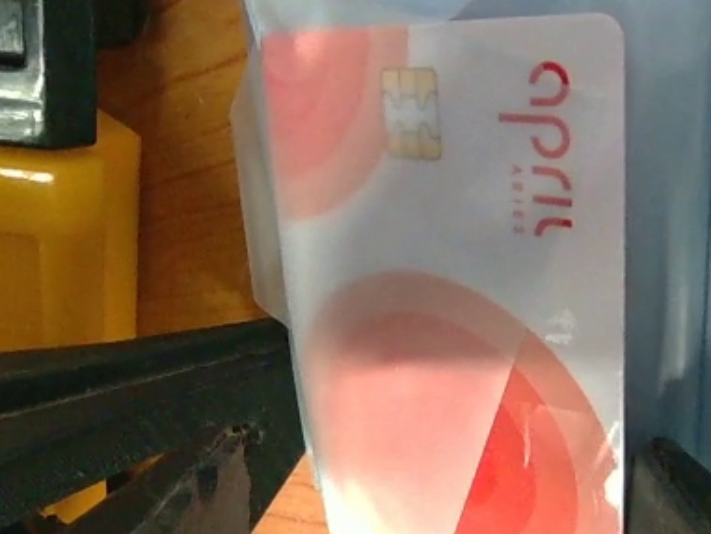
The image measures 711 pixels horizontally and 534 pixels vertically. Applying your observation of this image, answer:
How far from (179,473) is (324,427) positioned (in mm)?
42

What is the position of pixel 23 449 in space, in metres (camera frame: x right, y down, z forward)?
(-0.047, 0.026, 0.112)

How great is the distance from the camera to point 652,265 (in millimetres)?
80

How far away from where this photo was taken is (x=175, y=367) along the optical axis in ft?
0.469

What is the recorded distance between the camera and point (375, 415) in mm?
108

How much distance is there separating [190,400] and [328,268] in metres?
0.037

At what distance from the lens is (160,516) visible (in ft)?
0.234

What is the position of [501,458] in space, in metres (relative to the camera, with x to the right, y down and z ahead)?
(0.019, 0.025, 0.095)

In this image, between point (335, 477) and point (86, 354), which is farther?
point (86, 354)

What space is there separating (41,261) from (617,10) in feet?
0.377

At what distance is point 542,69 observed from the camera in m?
0.076

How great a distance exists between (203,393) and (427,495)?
42mm

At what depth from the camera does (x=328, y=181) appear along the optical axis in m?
0.100

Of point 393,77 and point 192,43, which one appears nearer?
point 393,77

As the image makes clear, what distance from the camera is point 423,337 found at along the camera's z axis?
0.317ft

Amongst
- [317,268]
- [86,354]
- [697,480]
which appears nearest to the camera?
[697,480]

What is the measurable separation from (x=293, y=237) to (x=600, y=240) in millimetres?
47

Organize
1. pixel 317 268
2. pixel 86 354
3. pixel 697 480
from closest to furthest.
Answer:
pixel 697 480 < pixel 317 268 < pixel 86 354

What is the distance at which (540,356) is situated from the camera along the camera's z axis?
8.6 centimetres

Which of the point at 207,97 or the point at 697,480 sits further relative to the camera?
the point at 207,97

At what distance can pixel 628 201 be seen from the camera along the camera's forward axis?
0.077 meters

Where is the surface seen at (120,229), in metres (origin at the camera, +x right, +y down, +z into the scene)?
(-0.053, -0.009, 0.173)

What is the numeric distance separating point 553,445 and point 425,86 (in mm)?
46
